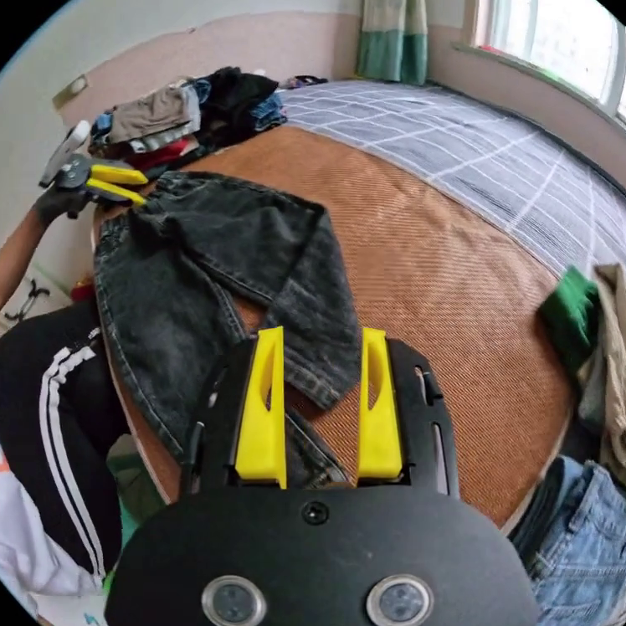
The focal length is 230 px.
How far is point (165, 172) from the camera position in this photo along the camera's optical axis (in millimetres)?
565

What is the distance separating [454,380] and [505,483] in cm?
14.4

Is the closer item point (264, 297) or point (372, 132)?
point (264, 297)

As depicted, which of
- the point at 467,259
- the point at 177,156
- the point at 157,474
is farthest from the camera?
the point at 177,156

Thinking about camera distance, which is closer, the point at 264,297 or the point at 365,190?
the point at 264,297

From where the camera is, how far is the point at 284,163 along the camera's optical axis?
511 mm

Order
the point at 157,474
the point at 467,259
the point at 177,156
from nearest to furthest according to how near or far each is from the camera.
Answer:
the point at 157,474 → the point at 467,259 → the point at 177,156

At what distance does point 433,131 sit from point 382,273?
0.688 m

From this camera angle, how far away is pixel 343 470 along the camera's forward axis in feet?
0.658

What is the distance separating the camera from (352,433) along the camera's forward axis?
0.221 meters

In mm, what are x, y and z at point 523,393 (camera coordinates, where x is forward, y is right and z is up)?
(209, 265, -97)

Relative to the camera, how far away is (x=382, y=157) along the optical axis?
1.620 feet

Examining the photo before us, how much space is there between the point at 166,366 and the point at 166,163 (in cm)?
63.4

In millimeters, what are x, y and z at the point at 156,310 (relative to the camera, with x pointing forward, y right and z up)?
(321, -243, 8)

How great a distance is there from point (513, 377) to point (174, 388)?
438 mm

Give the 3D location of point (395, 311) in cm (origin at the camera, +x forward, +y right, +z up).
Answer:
(29.2, 10.7, 0.3)

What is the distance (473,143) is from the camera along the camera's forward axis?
22.14 inches

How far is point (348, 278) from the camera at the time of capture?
32.6cm

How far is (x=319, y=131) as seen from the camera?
0.601 m

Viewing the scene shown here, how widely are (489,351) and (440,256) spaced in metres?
0.164

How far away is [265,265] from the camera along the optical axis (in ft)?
1.101

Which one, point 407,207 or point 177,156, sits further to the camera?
point 177,156
